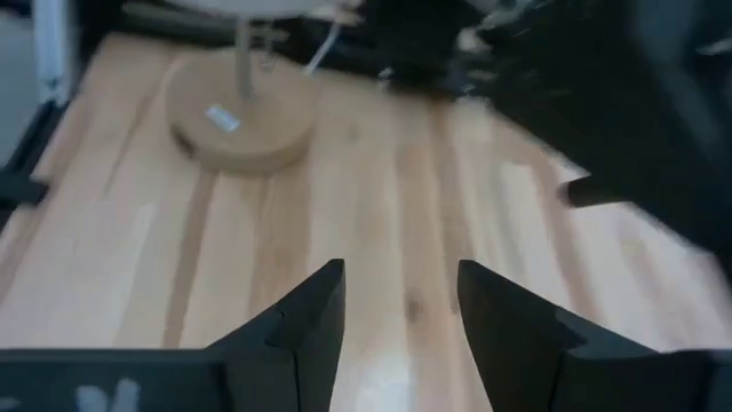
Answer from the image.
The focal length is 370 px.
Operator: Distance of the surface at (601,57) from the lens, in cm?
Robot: ~10.7 cm.
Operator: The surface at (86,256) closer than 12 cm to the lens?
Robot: No.
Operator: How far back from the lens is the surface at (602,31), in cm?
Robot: ~10.7 cm.
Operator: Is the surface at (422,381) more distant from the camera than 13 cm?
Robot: Yes.
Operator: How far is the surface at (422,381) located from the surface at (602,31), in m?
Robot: ~0.273 m.
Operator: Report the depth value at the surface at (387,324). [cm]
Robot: ~31.6 cm.
